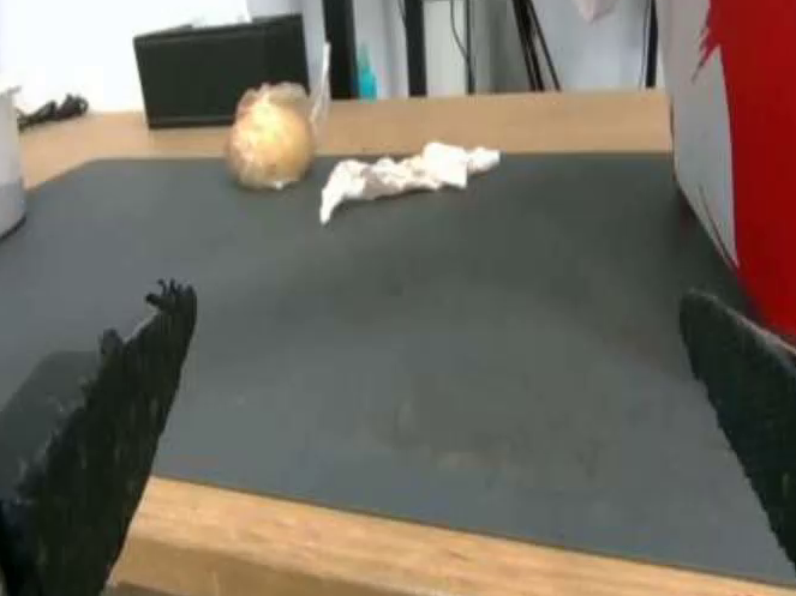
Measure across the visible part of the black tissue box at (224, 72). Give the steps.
Real size ≈ 22.6 cm
Edge pixels: (140, 81), (306, 64)
Apparent size = sqrt((306 - 140)^2 + (81 - 64)^2) = 167 px
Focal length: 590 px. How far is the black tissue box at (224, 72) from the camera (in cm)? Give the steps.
Depth = focal length * real size / apparent size = 590 * 22.6 / 167 = 79.8 cm
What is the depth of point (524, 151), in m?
0.58
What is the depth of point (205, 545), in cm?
22.9
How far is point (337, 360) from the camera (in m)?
0.32
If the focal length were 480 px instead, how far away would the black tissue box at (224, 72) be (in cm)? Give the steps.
Depth = focal length * real size / apparent size = 480 * 22.6 / 167 = 65.0 cm
